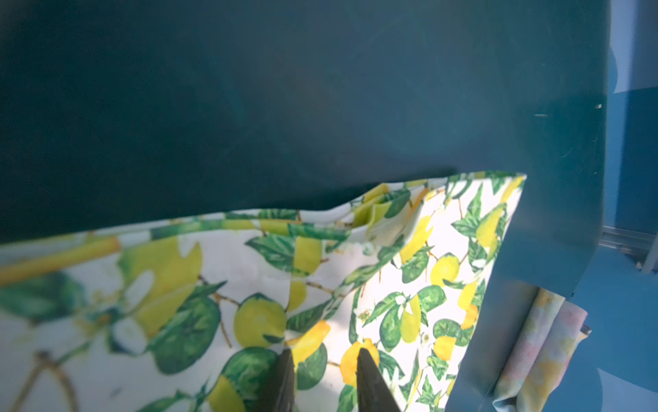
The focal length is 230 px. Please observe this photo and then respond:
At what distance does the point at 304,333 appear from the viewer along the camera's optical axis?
0.086m

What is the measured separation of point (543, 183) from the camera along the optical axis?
20.5 centimetres

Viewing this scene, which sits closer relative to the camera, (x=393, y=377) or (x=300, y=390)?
(x=300, y=390)

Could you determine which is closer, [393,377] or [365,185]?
[365,185]

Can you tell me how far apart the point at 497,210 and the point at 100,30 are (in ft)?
0.601

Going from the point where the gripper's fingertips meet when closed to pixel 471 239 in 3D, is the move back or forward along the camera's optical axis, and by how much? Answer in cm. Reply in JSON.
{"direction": "forward", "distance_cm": 4.3}

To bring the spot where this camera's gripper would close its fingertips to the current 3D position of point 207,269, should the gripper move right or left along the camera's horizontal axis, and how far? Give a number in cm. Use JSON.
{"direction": "left", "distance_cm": 3.3}

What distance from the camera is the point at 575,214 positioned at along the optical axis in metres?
0.300

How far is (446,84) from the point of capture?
0.103 metres

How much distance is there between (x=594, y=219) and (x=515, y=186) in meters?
0.398

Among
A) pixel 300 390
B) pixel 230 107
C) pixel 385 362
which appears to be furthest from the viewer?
pixel 385 362

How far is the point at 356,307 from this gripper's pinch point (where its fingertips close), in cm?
1.9

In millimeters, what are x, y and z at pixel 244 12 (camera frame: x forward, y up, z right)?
(57, 47, -20)

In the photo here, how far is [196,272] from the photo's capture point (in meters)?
0.062

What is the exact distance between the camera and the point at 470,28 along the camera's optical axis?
102 mm

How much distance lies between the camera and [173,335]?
0.201ft

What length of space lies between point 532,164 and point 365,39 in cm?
18.1

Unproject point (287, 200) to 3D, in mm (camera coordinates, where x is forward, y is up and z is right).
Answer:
(76, 4, -13)

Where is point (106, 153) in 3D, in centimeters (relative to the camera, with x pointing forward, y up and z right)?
(5.0, 1.2, -4.8)

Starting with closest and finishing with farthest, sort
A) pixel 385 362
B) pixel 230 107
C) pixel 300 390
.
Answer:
pixel 230 107, pixel 300 390, pixel 385 362

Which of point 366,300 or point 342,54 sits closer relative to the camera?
point 342,54

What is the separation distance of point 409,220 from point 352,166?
0.034 m

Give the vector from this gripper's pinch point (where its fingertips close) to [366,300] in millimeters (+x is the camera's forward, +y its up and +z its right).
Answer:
(8, 14, 18)

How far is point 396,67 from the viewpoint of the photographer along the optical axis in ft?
0.284

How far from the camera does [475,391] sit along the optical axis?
0.859 feet

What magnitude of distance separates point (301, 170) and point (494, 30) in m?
0.119

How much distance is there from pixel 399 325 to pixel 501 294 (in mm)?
164
